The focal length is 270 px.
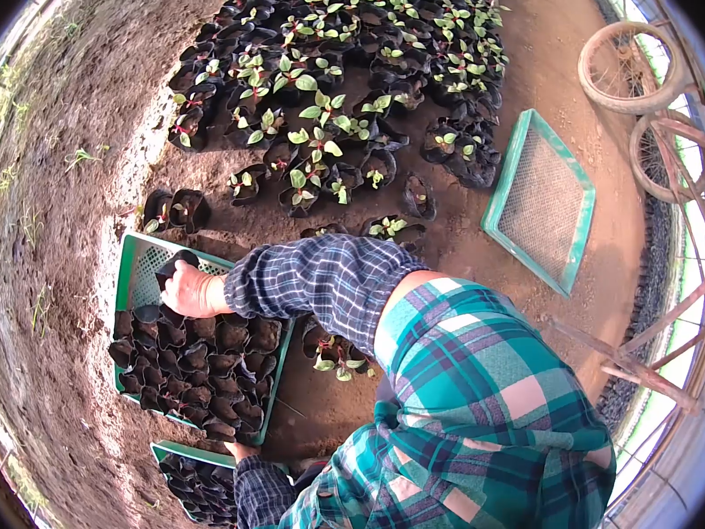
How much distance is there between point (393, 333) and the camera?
201 mm

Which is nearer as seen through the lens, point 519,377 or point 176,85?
point 519,377

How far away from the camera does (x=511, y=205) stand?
25.48 inches

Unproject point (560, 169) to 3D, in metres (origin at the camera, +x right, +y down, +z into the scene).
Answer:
(0.726, -0.336, 0.698)

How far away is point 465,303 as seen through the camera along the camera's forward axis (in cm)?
18.4

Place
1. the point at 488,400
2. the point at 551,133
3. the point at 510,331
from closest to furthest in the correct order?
the point at 488,400
the point at 510,331
the point at 551,133

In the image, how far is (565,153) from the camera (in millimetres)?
652

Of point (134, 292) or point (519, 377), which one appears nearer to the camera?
point (519, 377)

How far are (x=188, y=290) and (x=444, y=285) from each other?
38.7cm

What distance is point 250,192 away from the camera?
1.590 ft

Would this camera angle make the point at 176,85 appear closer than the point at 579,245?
Yes

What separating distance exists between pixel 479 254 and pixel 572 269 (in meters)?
0.42

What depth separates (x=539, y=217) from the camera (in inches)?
26.92

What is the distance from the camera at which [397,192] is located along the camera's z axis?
60.2 centimetres

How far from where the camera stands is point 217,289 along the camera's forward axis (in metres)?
0.39

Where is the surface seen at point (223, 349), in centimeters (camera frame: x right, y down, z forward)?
(-25.5, 16.8, 47.8)

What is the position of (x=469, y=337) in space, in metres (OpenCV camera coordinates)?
(0.073, 0.045, 0.153)

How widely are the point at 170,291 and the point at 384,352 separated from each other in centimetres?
39.2

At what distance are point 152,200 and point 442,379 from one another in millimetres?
581

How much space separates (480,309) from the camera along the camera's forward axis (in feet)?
0.58

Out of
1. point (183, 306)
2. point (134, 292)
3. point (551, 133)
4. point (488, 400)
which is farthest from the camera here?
point (551, 133)

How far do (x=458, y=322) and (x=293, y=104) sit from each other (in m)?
0.53

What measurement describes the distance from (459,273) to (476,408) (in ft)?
1.92
